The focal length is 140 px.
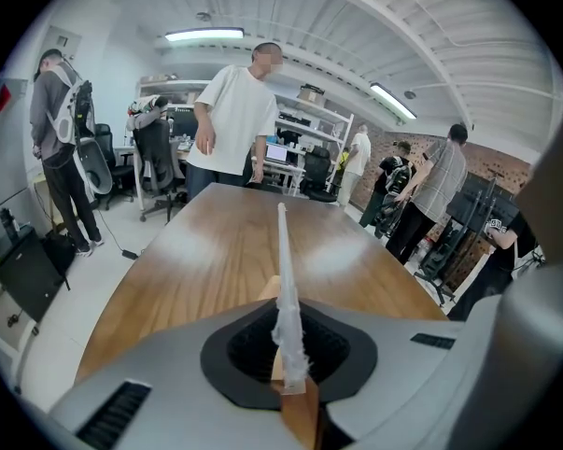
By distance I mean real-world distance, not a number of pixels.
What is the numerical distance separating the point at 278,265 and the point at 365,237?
1.159 feet

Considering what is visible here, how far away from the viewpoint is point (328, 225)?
0.454m

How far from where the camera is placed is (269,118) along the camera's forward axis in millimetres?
821

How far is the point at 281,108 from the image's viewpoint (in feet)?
7.295

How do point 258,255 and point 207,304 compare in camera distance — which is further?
point 258,255

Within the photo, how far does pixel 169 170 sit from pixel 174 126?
1.065 meters

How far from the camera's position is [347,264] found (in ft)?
0.966

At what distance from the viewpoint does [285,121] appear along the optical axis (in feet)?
6.879

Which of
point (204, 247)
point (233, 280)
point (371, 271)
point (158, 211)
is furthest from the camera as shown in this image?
point (158, 211)

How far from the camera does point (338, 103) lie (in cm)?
265.1

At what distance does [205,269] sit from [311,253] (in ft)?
0.689

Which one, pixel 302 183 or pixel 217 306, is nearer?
pixel 217 306

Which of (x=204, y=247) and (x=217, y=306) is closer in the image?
(x=217, y=306)

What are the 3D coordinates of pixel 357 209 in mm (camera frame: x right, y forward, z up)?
(2246, 3856, 465)

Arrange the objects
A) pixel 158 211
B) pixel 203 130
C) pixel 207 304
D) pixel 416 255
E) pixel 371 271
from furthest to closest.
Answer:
pixel 416 255
pixel 158 211
pixel 203 130
pixel 371 271
pixel 207 304

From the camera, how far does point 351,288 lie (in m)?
0.231

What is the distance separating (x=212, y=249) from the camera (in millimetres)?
235

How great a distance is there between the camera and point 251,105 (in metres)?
0.692

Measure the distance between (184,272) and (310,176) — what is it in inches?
94.25

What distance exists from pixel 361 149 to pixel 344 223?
225.9cm

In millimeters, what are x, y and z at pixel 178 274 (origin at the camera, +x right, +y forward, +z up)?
(-148, 172, -70)

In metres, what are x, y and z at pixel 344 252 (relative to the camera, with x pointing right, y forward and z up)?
(0.162, 0.335, -0.070)

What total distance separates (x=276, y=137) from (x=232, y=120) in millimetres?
1869
